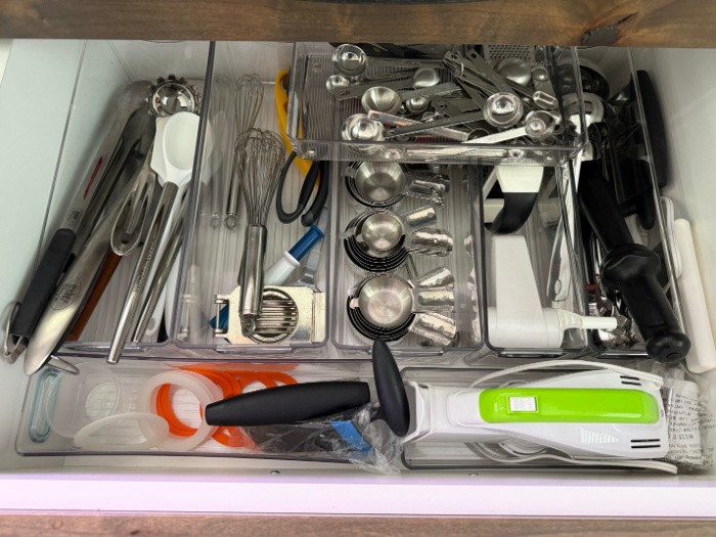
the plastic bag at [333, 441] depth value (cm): 92
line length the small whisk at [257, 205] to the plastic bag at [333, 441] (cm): 27
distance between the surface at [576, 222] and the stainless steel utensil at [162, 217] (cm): 44
